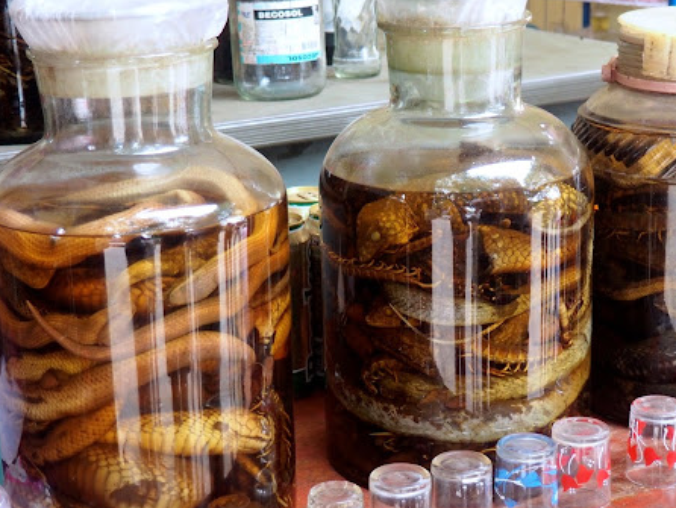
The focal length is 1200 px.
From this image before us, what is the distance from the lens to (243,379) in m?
0.72

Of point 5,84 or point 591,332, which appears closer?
point 591,332

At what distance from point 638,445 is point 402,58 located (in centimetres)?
33

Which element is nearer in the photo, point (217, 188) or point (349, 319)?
point (217, 188)

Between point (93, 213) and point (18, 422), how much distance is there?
0.14 metres

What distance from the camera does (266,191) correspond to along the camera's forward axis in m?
0.72

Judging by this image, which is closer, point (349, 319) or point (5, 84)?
point (349, 319)

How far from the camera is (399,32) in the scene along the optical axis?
0.78 metres

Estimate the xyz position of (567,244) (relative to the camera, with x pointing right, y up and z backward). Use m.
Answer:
(0.16, 0.01, -0.81)

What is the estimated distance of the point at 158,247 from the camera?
0.66m

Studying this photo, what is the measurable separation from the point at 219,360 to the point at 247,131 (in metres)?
0.77

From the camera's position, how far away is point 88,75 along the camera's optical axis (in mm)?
672

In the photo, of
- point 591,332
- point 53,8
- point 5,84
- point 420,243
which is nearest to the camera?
point 53,8

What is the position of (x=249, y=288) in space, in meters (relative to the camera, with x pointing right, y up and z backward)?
(-0.05, -0.02, -0.71)

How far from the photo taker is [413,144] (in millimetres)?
788

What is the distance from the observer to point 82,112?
69 cm

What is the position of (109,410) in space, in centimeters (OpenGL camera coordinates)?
(-13, -9, -68)

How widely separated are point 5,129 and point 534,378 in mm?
764

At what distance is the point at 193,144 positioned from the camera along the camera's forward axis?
2.34 ft

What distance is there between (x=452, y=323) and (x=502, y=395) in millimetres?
68

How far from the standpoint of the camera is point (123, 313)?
0.67 metres

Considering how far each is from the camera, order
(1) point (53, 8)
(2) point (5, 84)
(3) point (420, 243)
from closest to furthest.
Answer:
1. (1) point (53, 8)
2. (3) point (420, 243)
3. (2) point (5, 84)

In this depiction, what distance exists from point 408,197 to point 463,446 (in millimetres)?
181
